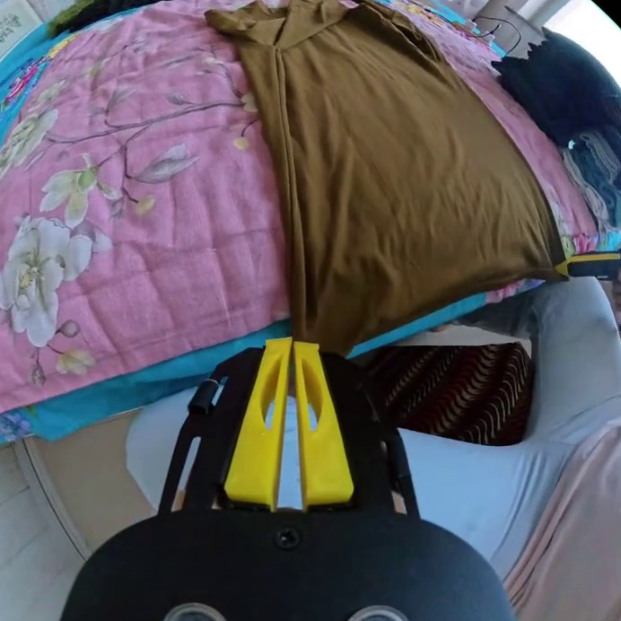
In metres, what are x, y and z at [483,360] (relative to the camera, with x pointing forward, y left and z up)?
(0.408, -0.328, -0.085)

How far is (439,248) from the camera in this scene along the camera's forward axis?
26.8cm

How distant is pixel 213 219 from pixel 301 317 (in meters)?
0.12

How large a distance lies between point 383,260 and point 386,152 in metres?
0.14

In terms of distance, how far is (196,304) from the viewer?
8.05 inches

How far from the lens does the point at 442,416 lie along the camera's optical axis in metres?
0.40

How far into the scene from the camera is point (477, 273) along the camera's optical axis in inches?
11.59

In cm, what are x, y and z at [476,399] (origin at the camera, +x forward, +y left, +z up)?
(36.4, -28.8, -14.5)

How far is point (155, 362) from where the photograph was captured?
0.20 metres

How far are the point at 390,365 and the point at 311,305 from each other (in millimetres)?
492

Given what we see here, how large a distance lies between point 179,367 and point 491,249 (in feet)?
1.33

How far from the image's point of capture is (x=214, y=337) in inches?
8.56

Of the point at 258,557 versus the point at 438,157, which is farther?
the point at 438,157

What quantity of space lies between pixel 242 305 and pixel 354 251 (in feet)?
0.39

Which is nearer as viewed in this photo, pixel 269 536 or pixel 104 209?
pixel 269 536

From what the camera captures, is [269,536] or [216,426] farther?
[216,426]

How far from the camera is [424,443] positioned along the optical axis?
23.5cm

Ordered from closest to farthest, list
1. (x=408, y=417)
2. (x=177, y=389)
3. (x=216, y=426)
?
(x=216, y=426) < (x=177, y=389) < (x=408, y=417)

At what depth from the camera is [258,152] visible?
22.6cm

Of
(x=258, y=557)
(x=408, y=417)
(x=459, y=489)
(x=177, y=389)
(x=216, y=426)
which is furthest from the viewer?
(x=408, y=417)

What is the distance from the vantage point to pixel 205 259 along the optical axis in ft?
0.67

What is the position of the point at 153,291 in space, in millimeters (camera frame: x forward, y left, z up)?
(192, 134, 20)

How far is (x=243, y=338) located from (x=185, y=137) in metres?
0.22
